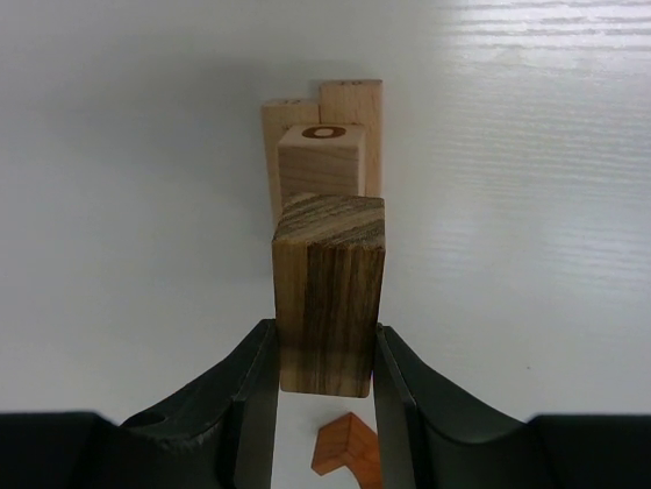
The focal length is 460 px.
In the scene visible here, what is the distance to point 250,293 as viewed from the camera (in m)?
0.249

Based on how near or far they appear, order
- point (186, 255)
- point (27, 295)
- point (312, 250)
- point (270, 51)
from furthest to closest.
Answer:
1. point (27, 295)
2. point (186, 255)
3. point (270, 51)
4. point (312, 250)

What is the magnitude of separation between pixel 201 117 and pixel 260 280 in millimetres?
87

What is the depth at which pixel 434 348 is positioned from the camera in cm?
24.7

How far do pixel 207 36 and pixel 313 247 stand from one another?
0.408 feet

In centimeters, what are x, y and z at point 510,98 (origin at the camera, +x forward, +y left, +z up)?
(18.3, -7.4, 5.8)

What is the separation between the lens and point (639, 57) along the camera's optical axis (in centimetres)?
17.0

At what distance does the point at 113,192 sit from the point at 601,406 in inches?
11.28

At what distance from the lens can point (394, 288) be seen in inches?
9.17

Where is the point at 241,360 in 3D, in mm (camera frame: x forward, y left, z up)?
(102, 19, -26)

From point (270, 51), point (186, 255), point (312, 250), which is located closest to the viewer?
point (312, 250)

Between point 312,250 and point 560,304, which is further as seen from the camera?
point 560,304

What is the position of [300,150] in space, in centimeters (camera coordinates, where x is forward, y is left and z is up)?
(16.4, 0.9, 3.3)

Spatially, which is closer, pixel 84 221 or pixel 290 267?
pixel 290 267

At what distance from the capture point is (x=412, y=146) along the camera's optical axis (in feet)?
0.651

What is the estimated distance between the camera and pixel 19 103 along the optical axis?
218mm

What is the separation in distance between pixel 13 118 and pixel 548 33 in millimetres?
239

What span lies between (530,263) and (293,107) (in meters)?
0.130

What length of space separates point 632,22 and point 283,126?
0.442 ft

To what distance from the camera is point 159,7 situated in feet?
0.620

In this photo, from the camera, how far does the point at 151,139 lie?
216mm

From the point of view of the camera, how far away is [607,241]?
204mm

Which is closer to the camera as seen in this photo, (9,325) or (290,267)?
(290,267)
